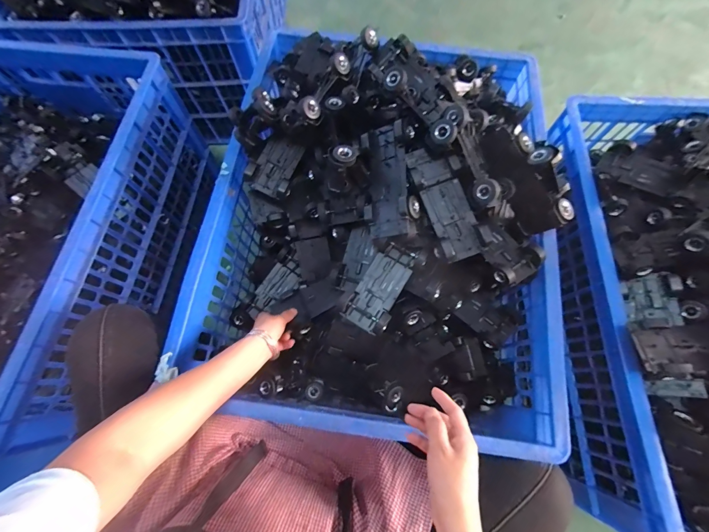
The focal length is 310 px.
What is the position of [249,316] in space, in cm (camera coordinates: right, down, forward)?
(-22.3, 10.8, 66.2)

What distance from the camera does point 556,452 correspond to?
0.45m

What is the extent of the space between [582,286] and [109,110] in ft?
3.90

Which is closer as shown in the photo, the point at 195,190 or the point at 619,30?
the point at 195,190

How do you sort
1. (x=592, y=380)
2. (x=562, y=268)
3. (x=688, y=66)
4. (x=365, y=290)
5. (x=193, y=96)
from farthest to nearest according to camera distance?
(x=688, y=66) > (x=193, y=96) > (x=562, y=268) > (x=592, y=380) > (x=365, y=290)

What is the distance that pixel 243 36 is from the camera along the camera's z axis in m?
0.78

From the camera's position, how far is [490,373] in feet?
1.96

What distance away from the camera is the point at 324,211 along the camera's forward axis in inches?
22.05

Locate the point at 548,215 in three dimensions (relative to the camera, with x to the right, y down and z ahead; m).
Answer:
(0.325, -0.084, 0.523)

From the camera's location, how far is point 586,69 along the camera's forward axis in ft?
3.88

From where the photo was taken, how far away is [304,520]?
413 millimetres

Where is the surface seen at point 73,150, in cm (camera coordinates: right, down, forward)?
(-59.3, -24.3, 65.7)

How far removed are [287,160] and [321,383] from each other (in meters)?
0.45

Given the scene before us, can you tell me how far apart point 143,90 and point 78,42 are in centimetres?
25.4

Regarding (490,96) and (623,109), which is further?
(623,109)

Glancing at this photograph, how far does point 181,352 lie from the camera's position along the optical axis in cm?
49.9

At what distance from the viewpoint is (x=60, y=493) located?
0.24 meters

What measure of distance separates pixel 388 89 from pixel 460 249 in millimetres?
293

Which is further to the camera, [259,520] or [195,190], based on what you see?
[195,190]

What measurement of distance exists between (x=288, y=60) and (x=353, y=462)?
82.7cm

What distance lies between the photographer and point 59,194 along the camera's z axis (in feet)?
2.22

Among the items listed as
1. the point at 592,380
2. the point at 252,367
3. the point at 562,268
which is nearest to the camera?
the point at 252,367

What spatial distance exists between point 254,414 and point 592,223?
666mm
